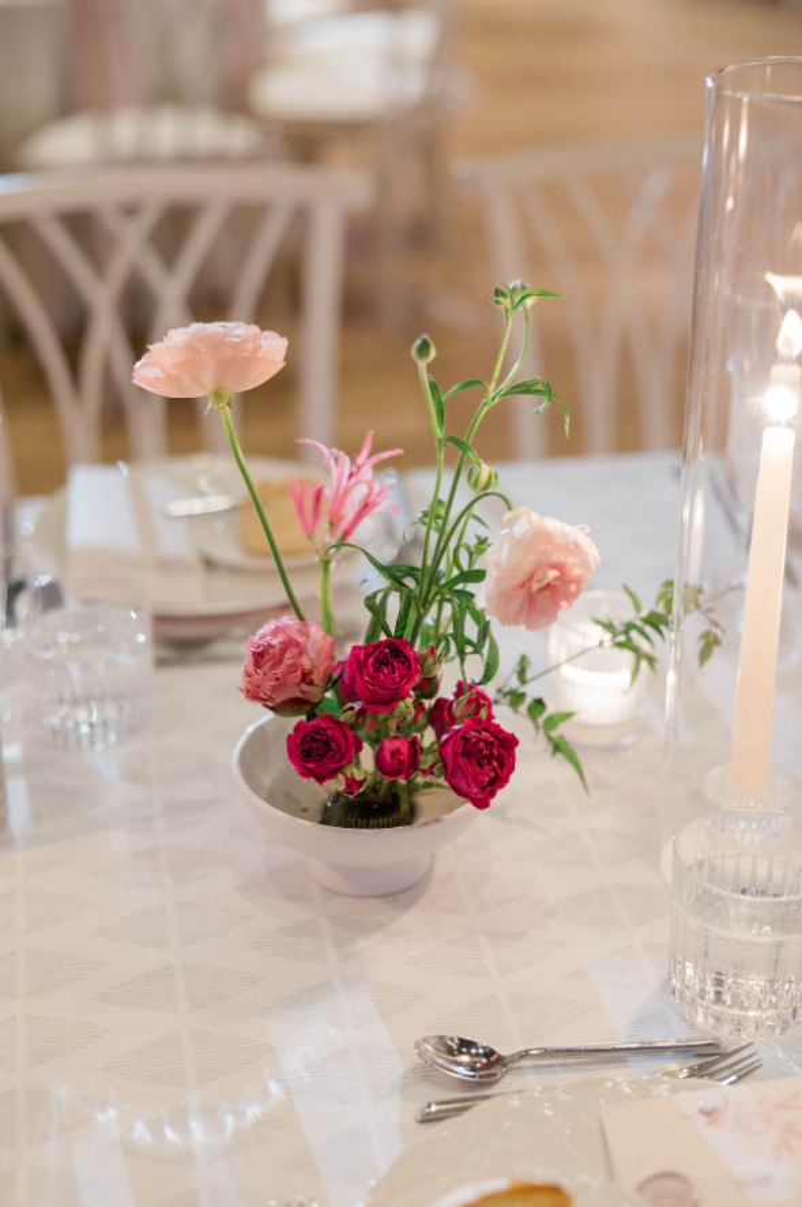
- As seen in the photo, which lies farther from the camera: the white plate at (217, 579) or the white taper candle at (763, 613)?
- the white plate
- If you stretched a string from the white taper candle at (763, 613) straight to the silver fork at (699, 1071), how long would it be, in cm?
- 23.9 cm
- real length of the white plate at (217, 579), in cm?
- 24.5 cm
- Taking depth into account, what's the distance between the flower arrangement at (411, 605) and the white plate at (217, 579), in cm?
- 39.0 cm
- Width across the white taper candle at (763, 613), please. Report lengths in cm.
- 1.9 cm
